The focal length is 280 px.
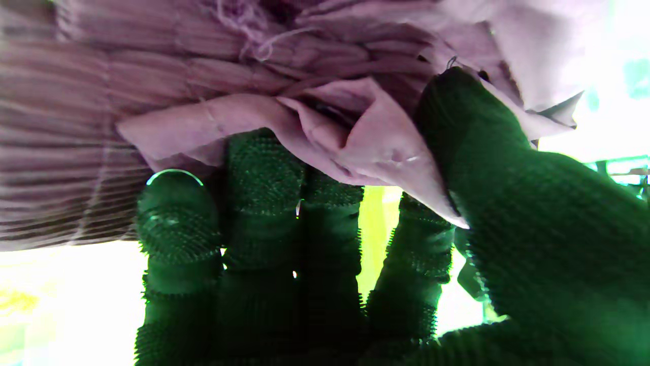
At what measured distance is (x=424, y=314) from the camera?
9.9cm

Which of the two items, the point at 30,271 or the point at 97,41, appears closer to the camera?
the point at 97,41

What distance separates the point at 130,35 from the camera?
0.07m

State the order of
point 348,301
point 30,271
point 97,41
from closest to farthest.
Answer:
point 97,41 → point 348,301 → point 30,271

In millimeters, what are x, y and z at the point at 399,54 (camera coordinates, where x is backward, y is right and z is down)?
(-83, 24, -39)

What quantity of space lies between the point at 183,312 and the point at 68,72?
0.07 metres

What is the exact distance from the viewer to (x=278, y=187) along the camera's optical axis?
8.2cm

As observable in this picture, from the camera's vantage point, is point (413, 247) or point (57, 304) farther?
point (57, 304)

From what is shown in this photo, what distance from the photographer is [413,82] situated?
0.08 metres

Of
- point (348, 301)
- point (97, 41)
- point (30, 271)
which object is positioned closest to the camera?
point (97, 41)

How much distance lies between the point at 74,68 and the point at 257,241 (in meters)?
0.06

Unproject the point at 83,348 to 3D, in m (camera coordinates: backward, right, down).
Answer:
(-0.413, -0.360, 0.246)

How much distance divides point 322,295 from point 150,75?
0.08 metres

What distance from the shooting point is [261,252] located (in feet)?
0.28

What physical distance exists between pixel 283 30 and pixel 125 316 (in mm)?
569

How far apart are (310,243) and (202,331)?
0.139ft

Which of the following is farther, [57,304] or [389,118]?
[57,304]

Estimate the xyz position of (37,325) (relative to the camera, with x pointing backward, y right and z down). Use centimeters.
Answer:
(-39.3, -41.0, 20.1)

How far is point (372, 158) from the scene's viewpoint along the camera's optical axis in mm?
71

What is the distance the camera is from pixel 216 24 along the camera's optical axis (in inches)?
2.77

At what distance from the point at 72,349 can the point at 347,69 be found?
568 mm

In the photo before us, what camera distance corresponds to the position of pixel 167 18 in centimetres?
6.8

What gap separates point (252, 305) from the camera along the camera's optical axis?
8.4cm
